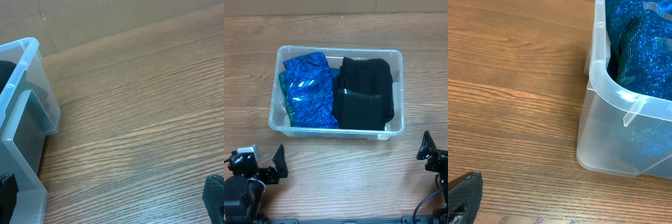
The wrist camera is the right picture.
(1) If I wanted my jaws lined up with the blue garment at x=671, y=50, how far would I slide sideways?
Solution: 90 mm right, roughly.
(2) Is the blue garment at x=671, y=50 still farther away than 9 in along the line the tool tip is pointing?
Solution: no
